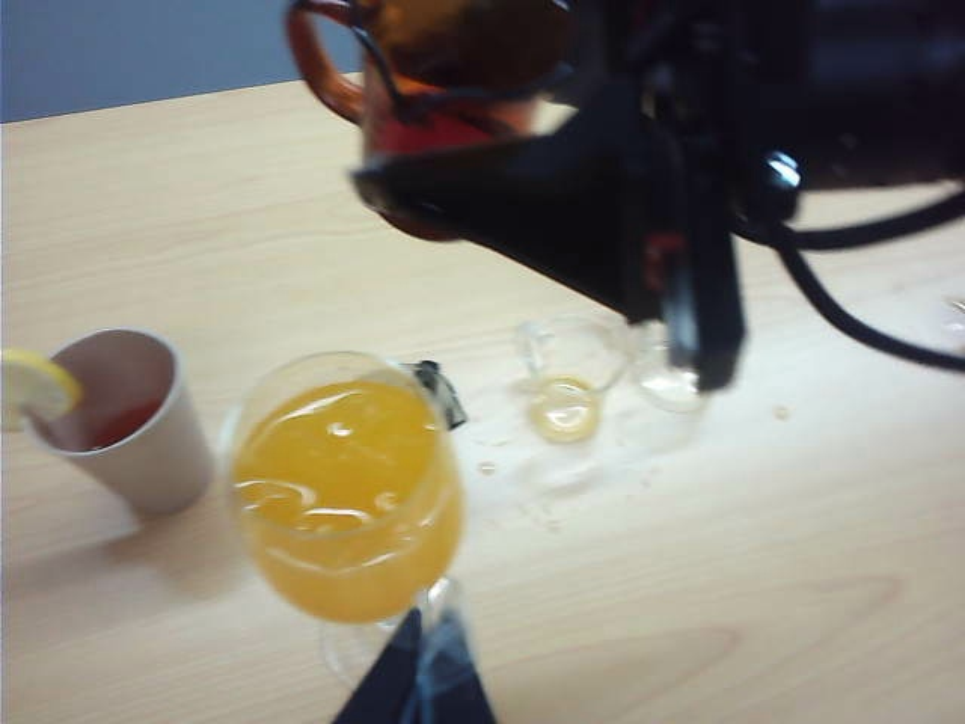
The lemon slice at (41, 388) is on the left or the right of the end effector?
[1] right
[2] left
2
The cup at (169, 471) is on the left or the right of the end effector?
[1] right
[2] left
2
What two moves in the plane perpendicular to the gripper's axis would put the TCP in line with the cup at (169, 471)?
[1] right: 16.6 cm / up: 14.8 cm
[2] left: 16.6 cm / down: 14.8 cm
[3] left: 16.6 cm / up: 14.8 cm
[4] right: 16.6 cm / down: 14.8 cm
2
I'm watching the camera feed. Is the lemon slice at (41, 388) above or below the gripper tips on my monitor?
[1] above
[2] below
1
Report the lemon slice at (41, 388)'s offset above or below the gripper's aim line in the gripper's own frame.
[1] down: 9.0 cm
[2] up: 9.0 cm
1
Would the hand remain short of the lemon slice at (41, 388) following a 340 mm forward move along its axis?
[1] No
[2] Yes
1
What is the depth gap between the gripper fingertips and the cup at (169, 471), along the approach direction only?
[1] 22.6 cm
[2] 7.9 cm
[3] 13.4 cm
1
